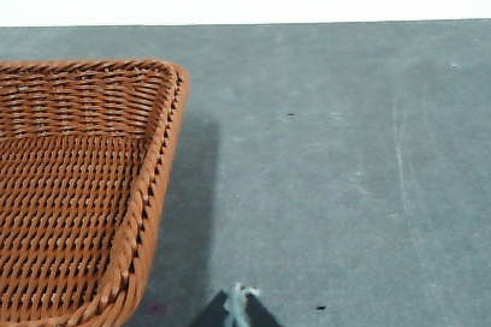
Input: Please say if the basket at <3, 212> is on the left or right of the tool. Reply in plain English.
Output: The lateral correction needed for the basket at <3, 212> is to the left.
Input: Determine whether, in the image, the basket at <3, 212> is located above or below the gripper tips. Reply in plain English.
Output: The basket at <3, 212> appears above the gripper tips in the image.
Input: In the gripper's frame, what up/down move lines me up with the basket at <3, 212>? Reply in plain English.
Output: The gripper's vertical error to the basket at <3, 212>, expressed in its own frame, is 62 millimetres down.
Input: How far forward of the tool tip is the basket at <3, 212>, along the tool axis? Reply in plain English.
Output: The fingertips would draw level with the basket at <3, 212> after a forward move of 205 millimetres.
